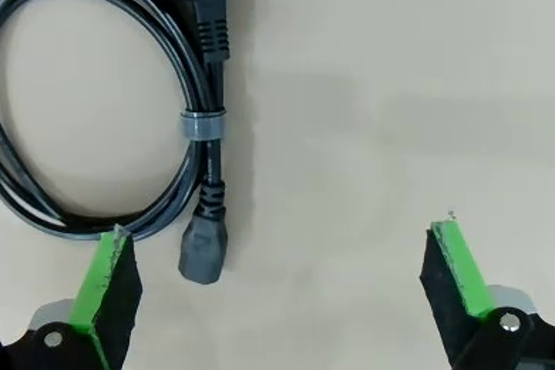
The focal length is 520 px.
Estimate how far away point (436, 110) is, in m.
0.231
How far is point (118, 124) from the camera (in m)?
0.254
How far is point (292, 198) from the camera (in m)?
0.252
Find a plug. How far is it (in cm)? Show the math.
Pixel: (202, 256)
Edges: (186, 229), (227, 234)
Size in the image = sqrt((227 - 186)^2 + (234 - 229)^2) = 41 px
Actual size: about 2.0 cm
Depth = focal length * actual size / size in the image = 520 * 2.0 / 41 = 25.4 cm
